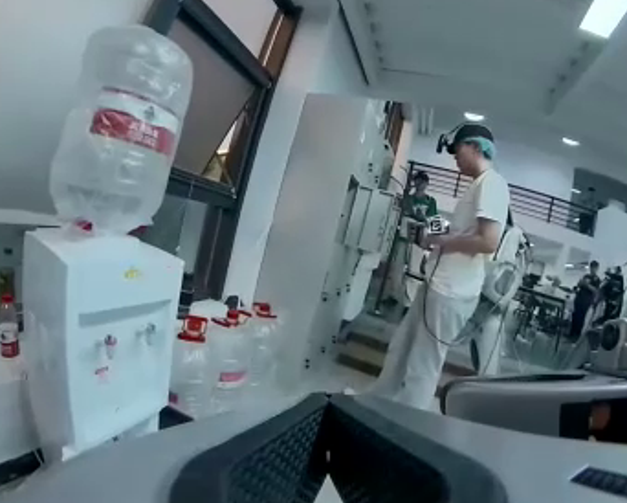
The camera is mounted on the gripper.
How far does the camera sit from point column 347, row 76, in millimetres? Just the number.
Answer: 2250
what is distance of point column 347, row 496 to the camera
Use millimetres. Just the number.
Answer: 84
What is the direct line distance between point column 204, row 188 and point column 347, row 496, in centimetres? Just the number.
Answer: 162.8
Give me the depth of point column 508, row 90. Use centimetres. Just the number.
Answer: 226.3
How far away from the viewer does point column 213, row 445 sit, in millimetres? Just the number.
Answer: 68
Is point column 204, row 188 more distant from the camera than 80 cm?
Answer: Yes.
